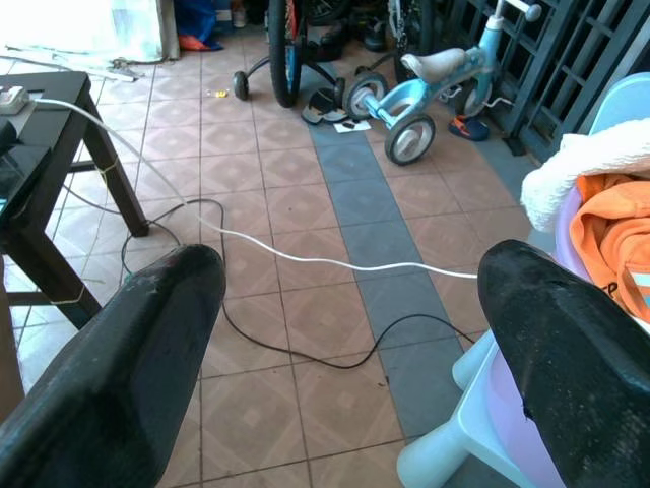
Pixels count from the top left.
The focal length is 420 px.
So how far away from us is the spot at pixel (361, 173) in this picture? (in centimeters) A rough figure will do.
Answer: The depth is 131 cm.
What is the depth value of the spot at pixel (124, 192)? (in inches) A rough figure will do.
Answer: It's roughly 39 in from the lens.
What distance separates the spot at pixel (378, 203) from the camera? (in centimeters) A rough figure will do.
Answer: It's 123 cm away.
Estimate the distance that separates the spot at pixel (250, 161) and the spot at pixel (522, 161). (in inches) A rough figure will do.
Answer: 36 in
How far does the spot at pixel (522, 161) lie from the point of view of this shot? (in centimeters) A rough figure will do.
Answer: I'd say 140 cm.
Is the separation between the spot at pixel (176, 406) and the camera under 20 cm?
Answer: Yep.
